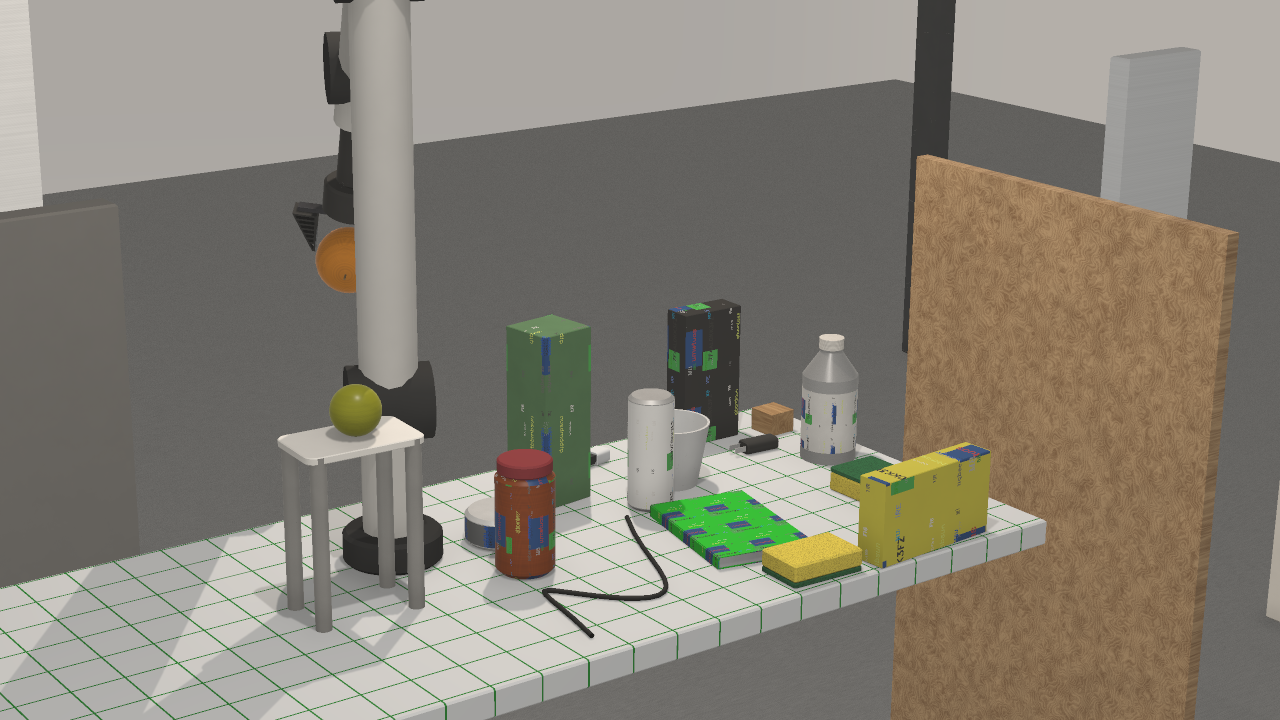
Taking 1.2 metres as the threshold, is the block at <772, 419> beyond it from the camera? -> yep
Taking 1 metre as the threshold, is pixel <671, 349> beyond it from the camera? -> yep
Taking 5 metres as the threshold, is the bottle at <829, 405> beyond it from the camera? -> nope
